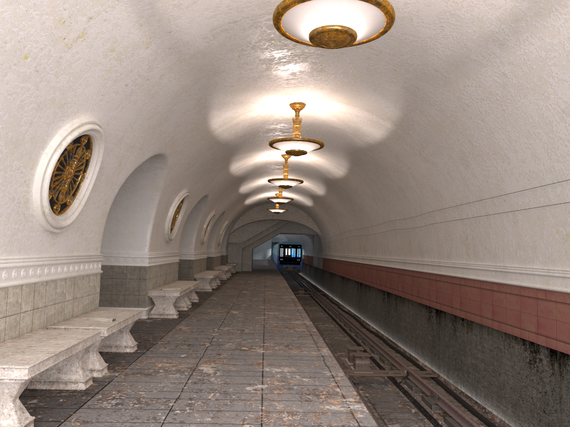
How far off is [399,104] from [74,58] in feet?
16.2

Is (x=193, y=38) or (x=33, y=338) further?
(x=193, y=38)

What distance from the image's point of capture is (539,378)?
6186mm

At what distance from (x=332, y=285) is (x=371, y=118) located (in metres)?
17.3

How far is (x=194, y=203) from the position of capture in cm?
1293

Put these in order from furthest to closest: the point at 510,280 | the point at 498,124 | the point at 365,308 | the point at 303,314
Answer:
the point at 365,308 > the point at 303,314 > the point at 510,280 > the point at 498,124

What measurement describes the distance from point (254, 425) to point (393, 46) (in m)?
4.55

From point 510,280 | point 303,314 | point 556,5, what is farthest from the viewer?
point 303,314

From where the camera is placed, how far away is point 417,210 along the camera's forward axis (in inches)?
407

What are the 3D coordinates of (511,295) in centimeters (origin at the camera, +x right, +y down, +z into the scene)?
(309, 112, 674)

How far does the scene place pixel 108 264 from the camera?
9278 millimetres

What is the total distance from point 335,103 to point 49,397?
6333 mm

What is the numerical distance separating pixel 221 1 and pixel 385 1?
6.10 feet

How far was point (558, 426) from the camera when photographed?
576cm

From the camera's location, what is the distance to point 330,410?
13.8ft

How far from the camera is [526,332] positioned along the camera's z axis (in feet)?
20.8

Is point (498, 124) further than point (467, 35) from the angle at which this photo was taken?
Yes

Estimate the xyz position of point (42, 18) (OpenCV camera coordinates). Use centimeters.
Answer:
(-171, -138, 347)

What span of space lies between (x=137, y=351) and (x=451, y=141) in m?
5.28

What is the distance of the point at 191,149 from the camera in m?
9.11

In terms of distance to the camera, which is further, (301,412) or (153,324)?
(153,324)

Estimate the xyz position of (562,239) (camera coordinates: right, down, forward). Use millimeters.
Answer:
(3124, 298, 5558)

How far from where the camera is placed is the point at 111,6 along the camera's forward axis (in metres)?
3.99
